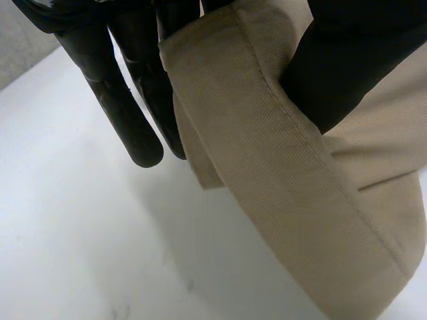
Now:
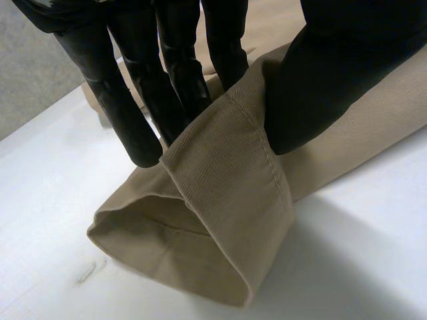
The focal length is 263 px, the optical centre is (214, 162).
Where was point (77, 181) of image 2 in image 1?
[57, 199]
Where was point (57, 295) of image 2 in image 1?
out of view
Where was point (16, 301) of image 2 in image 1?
out of view
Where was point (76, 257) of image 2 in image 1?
[84, 305]
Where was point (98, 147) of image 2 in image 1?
[75, 154]
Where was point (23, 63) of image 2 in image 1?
out of view
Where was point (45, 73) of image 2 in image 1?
out of view
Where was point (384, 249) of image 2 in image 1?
out of view
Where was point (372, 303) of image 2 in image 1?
out of view
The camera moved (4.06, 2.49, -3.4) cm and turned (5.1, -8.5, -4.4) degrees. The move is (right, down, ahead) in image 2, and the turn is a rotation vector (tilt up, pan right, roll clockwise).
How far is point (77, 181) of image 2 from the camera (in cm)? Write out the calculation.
Match in image 1: (57, 199)
Lens distortion: small
With the camera's turn undone = (57, 199) rotated by (-5.1, 8.5, 4.4) degrees = (101, 210)
Parallax in y = 210 - 181 = 29 px
Pixels from centre = 210 - 162 = 48 px
Depth = (focal length * move down - pixels from centre * move ahead) / parallax = (263 * 2.49 - 48 * (-3.4)) / 29 = (654.87 - (-163.2)) / 29 = 818.07 / 29 = 28.2 cm
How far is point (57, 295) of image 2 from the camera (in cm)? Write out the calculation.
Match in image 1: out of view, so can't triangulate
Estimated depth ~ 17.4 cm
